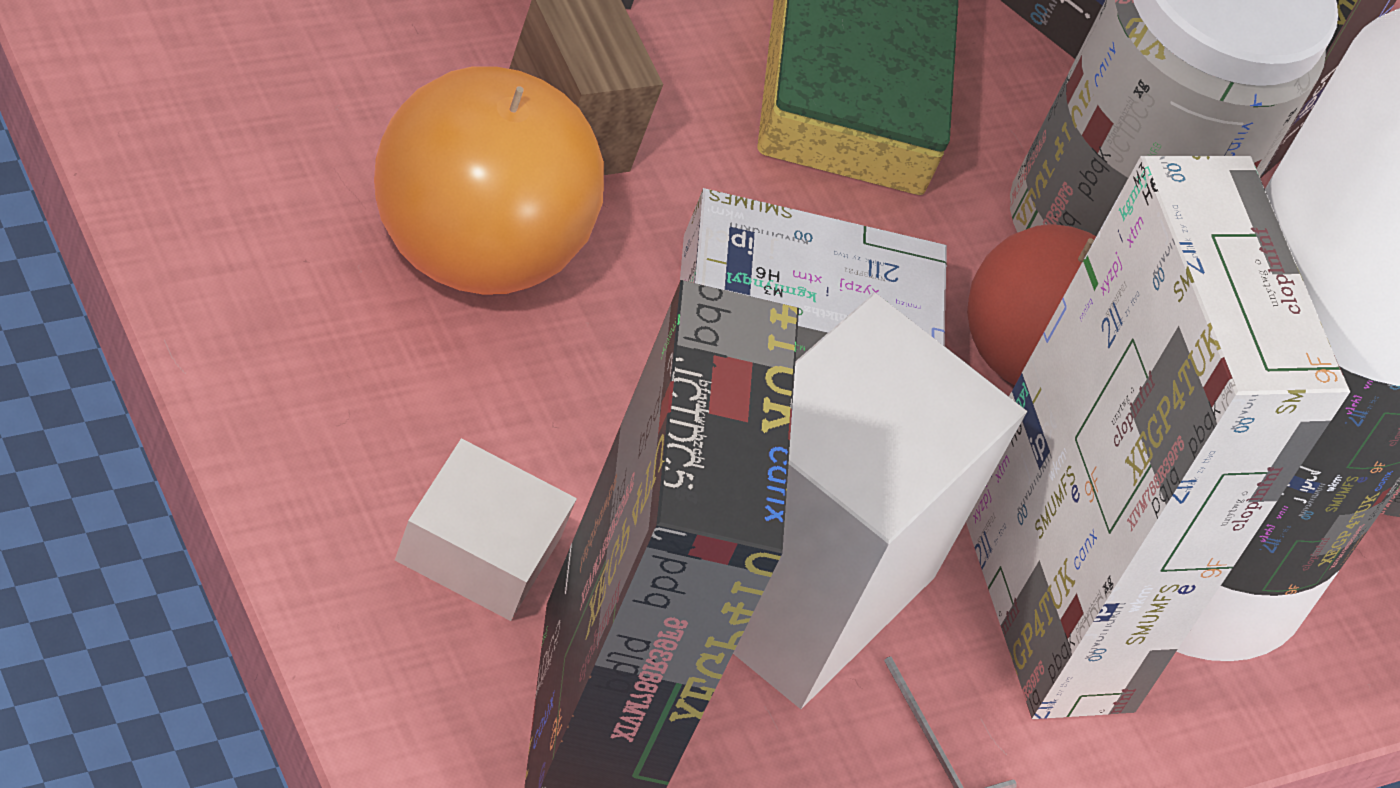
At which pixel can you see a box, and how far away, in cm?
[669,547], 95.0 cm

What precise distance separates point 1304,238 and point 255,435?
345mm

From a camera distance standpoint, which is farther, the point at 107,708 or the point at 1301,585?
the point at 107,708

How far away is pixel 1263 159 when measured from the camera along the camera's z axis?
4.025 feet

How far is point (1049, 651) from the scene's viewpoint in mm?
1136

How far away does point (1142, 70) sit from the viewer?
1195 millimetres

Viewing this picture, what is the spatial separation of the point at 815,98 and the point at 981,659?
0.739ft

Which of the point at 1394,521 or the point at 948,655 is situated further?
the point at 1394,521

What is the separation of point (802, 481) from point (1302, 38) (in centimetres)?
26.0

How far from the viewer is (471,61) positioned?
1.268 metres

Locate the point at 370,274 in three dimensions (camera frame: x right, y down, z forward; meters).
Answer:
(-0.113, -0.041, 1.193)

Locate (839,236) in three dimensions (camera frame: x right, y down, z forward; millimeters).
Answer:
(49, -56, 1225)

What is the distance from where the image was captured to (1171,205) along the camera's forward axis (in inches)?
41.63

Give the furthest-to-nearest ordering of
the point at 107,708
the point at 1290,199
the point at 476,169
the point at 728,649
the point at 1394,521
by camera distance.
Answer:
the point at 107,708, the point at 1394,521, the point at 476,169, the point at 1290,199, the point at 728,649

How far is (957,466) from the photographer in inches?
42.61

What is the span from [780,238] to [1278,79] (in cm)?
18.0

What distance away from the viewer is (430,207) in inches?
45.33

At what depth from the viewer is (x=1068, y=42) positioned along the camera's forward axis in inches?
53.26
